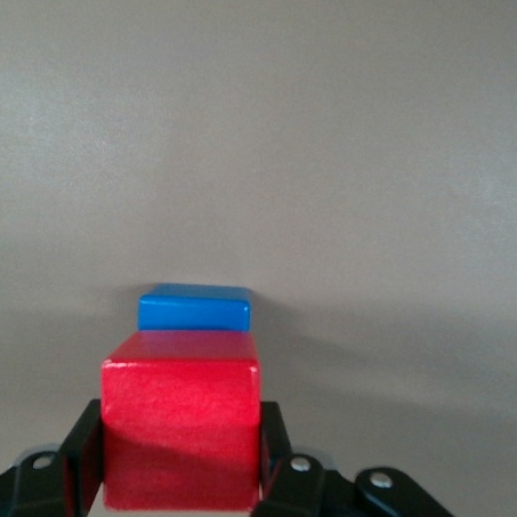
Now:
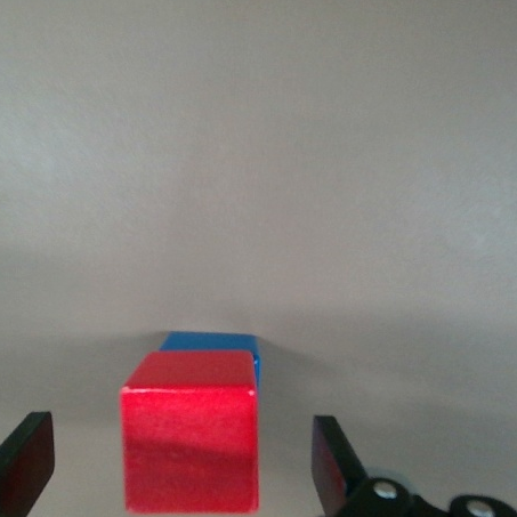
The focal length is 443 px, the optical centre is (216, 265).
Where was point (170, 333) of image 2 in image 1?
[160, 286]
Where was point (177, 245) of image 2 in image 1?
[167, 193]
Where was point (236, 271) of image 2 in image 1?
[230, 220]
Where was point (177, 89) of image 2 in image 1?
[168, 24]
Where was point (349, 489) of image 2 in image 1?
on the gripper
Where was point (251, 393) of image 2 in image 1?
moved
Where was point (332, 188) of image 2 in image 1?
[333, 132]
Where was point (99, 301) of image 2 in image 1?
[85, 252]
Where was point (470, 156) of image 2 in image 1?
[483, 98]
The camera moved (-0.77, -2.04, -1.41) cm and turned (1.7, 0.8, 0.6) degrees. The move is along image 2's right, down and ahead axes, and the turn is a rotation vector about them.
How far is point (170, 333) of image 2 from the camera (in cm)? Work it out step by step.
Match in image 1: (160, 286)
Lens distortion: small
Without the rotation = (160, 286) rotated by (-1.7, -0.8, -0.6) degrees = (154, 300)
Parallax in y = 300 - 333 = -33 px
Pixels from centre = 300 - 265 = 35 px
Depth = (focal length * move down - pixels from centre * move ahead) / parallax = (443 * (-2.04) - 35 * (-1.41)) / (-33) = (-903.72 - (-49.35)) / (-33) = -854.37 / (-33) = 25.9 cm
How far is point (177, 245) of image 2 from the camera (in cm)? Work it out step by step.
Match in image 1: (167, 193)
Lens distortion: small
Without the rotation = (167, 193) rotated by (-1.7, -0.8, -0.6) degrees = (160, 207)
Parallax in y = 207 - 245 = -38 px
Pixels from centre = 207 - 265 = -58 px
Depth = (focal length * move down - pixels from centre * move ahead) / parallax = (443 * (-2.04) - (-58) * (-1.41)) / (-38) = (-903.72 - 81.78) / (-38) = -985.5 / (-38) = 25.9 cm
